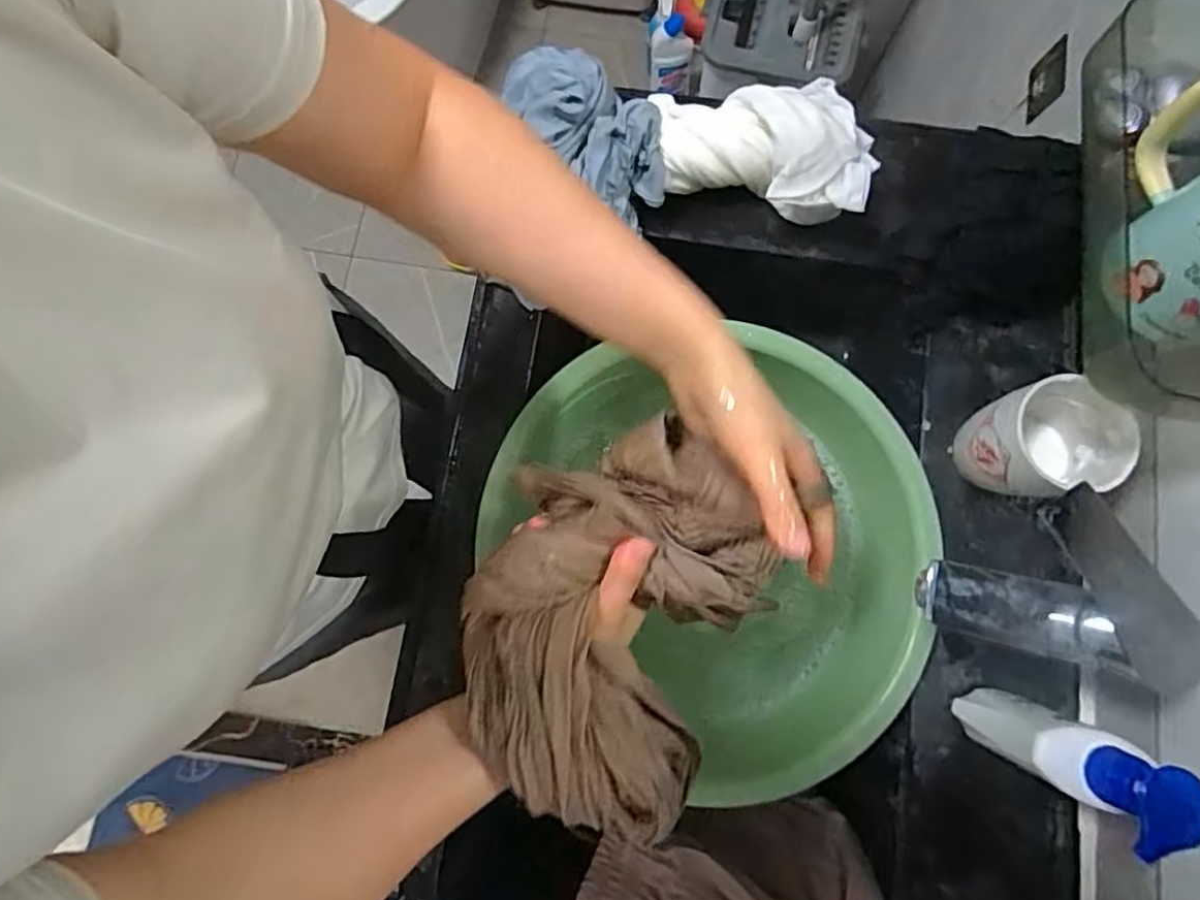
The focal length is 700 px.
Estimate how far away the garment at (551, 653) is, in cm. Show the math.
Edge pixels: (681, 420), (531, 814)
Actual span ≈ 22.8 cm
Apparent span = sqrt((681 - 531)^2 + (814 - 420)^2) = 422 px
Depth = focal length * actual span / apparent span = 700 * 22.8 / 422 = 37.8 cm
